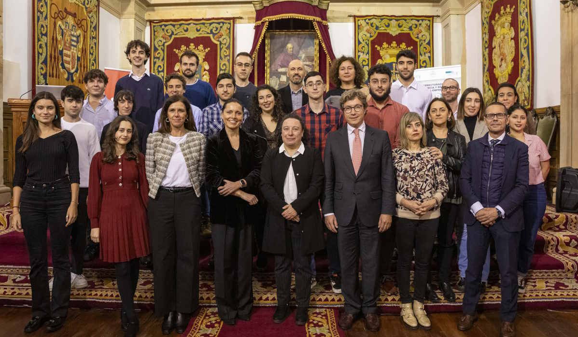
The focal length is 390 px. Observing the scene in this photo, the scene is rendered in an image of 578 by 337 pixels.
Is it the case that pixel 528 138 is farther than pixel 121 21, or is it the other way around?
pixel 121 21

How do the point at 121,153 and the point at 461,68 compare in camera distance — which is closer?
the point at 121,153

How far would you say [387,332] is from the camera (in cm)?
256

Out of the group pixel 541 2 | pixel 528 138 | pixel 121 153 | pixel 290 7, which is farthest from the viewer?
pixel 290 7

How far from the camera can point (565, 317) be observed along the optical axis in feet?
9.19

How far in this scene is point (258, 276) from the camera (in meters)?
3.36

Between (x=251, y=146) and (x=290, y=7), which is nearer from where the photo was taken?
(x=251, y=146)

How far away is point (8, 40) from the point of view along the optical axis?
16.8ft

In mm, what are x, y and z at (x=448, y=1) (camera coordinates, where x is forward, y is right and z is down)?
(7750, 3164, -3302)

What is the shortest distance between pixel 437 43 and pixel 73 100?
7.41 meters

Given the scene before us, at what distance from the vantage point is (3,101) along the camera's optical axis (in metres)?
5.02

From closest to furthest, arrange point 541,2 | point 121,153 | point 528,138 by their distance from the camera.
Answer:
point 121,153, point 528,138, point 541,2

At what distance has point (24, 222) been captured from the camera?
253cm

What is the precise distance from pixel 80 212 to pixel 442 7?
7871 millimetres

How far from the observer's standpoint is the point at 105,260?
8.03ft

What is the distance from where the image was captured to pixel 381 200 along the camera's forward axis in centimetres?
254

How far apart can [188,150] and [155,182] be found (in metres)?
0.29

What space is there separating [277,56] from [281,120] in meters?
5.41

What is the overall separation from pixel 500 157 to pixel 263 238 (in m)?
1.61

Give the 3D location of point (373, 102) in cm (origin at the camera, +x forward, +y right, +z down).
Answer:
(314, 68, -53)

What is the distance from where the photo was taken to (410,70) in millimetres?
3483

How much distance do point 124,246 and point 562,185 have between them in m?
3.91

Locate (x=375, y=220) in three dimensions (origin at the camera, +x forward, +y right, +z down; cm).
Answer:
(252, 55, 33)
